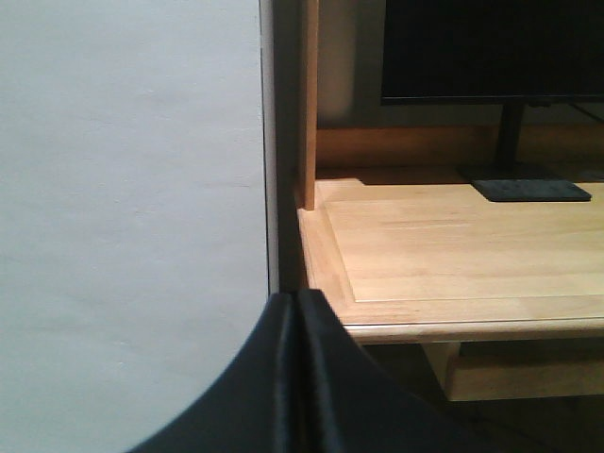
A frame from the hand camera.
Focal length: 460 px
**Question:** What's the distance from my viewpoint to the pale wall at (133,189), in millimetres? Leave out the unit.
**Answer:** 723

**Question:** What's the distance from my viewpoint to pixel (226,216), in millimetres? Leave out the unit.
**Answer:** 747

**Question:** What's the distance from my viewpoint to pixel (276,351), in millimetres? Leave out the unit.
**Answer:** 87

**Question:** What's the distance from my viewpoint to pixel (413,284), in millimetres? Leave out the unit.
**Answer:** 549

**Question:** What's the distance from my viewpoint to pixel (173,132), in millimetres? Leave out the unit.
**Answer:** 691

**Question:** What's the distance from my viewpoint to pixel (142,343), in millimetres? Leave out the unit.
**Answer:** 832

